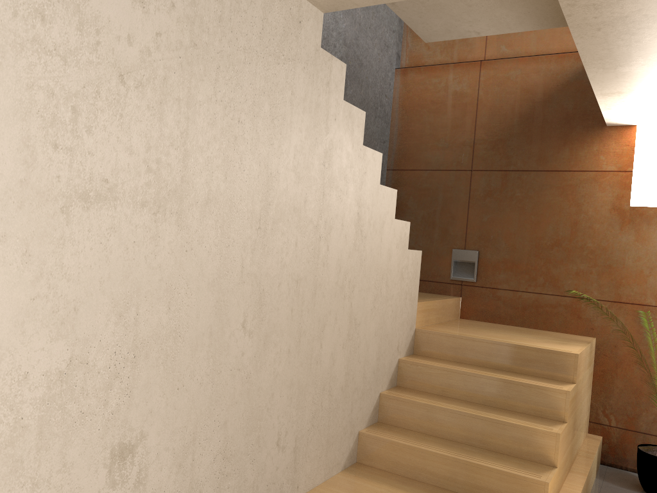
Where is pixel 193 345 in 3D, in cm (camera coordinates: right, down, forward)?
(-49, 36, 208)

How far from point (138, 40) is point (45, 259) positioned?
733 millimetres

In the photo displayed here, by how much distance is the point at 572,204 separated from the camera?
440cm

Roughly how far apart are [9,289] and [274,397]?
1344 millimetres

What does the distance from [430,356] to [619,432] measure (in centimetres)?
159

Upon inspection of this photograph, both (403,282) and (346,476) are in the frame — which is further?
(403,282)

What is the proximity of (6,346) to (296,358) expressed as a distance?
1.40 meters

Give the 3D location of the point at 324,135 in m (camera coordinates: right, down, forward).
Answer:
(-0.02, -0.54, 2.74)

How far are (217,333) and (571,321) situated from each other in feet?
10.4

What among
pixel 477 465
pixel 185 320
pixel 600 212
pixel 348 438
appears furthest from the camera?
pixel 600 212

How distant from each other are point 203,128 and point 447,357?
247 cm

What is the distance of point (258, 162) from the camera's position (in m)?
2.32

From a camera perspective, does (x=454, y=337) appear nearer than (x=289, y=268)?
No

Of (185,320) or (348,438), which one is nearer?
(185,320)

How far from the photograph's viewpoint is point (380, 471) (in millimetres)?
3201

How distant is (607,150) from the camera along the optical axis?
429 cm

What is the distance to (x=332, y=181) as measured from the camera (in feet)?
9.31

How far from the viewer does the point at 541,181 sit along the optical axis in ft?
14.8

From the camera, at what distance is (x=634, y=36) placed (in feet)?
8.59

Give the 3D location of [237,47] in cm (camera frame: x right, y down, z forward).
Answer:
(-35, -75, 216)

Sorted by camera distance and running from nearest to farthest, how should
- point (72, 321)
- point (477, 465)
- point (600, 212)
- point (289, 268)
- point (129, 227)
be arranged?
point (72, 321) → point (129, 227) → point (289, 268) → point (477, 465) → point (600, 212)

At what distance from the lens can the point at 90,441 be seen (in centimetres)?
173

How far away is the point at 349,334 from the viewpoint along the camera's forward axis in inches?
123
